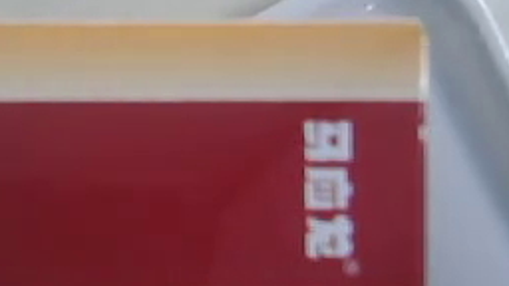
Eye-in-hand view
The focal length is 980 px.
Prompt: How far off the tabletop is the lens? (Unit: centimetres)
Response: 25.9

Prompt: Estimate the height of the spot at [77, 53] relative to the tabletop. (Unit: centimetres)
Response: 16.1

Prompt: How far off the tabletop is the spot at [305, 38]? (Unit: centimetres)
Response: 16.5

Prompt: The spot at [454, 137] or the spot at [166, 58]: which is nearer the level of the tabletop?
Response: spot at [454, 137]

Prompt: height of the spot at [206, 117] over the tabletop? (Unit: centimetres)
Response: 16.4

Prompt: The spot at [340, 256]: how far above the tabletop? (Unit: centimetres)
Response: 16.7

